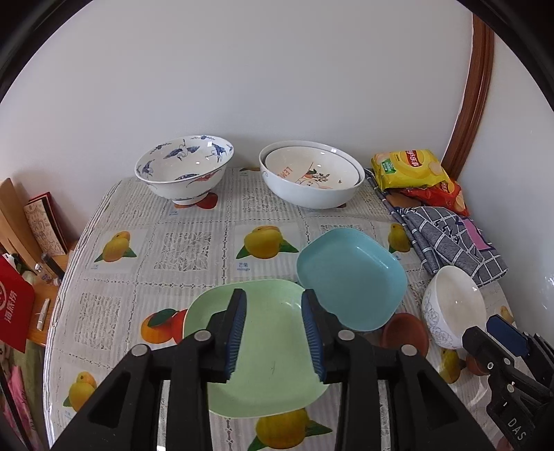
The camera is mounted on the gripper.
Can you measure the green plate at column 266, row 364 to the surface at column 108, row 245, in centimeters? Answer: 31.2 cm
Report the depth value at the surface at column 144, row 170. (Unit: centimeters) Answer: 32.4 cm
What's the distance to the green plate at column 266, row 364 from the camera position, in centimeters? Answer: 19.5 cm
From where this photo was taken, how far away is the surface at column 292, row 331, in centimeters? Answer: 21.9 cm
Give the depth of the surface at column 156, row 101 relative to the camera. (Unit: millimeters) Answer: 324 mm
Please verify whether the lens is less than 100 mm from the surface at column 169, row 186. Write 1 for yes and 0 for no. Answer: 0
